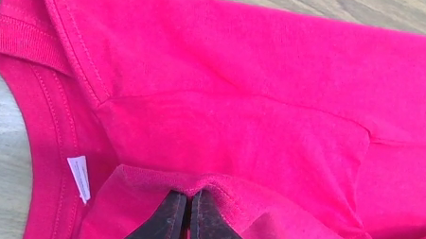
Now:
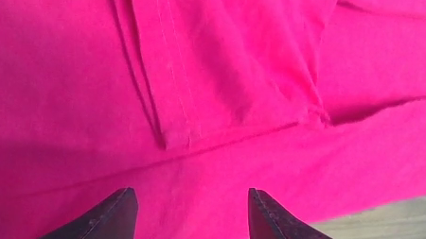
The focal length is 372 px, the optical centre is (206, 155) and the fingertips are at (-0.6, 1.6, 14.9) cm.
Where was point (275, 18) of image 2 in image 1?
[315, 160]
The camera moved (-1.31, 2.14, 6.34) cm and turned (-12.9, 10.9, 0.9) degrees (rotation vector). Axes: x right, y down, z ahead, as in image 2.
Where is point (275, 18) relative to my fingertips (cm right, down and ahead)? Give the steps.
In image 1: (315, 160)
Lens distortion: small
Without the rotation = (315, 160) rotated by (12.9, -10.9, -0.9) degrees = (242, 75)
Shift in y = 75 − 18 = 57 px
Pixels from centre = 75 − 155 = -80 px
Depth = (focal length × move down − pixels from centre × move ahead) ÷ shift = (372 × 2.14 − (-80) × 6.34) ÷ 57 = (796.08 − (-507.2)) ÷ 57 = 1303.28 ÷ 57 = 22.9 cm
Right of the camera = (x − centre x) × depth ÷ focal length = (275 − 206) × 22.9 ÷ 372 = 4.2 cm
Down from the camera = (y − centre y) × depth ÷ focal length = (18 − 155) × 22.9 ÷ 372 = -8.4 cm
Offset = (right, down, depth) − fingertips = (4.2, -8.4, 22.9) − (-0.6, 1.6, 14.9) = (4.8, -10.0, 8.0) cm
Between the fingers? no
